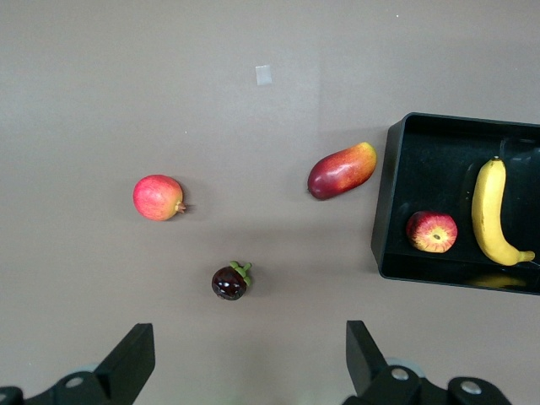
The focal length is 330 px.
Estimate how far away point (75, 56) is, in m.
0.545
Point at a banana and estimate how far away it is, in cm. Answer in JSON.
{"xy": [494, 245], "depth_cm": 53.1}
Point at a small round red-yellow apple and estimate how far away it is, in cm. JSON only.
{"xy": [430, 229], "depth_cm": 50.3}
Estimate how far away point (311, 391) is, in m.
0.637
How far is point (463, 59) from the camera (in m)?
0.514
